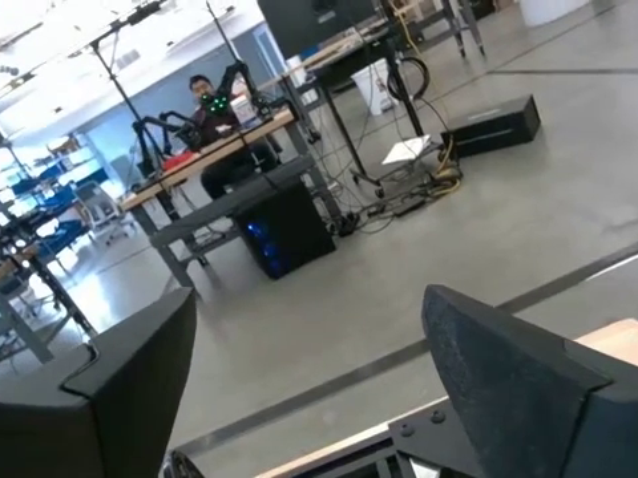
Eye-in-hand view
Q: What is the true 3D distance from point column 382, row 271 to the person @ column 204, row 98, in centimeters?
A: Straight-line distance, point column 382, row 271 to the person @ column 204, row 98: 149.7 centimeters.
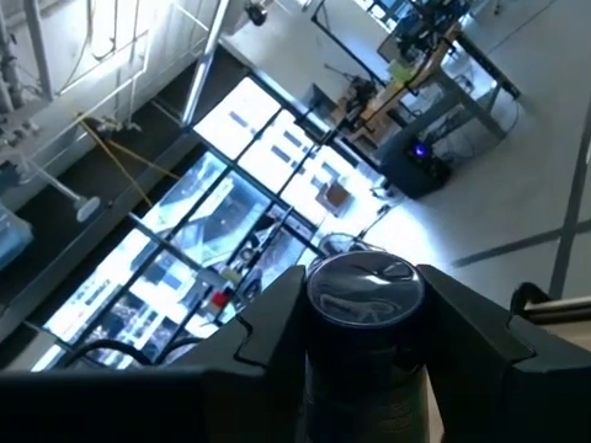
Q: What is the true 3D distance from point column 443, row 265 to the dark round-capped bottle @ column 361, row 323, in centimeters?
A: Straight-line distance, point column 443, row 265 to the dark round-capped bottle @ column 361, row 323: 274.4 centimeters.
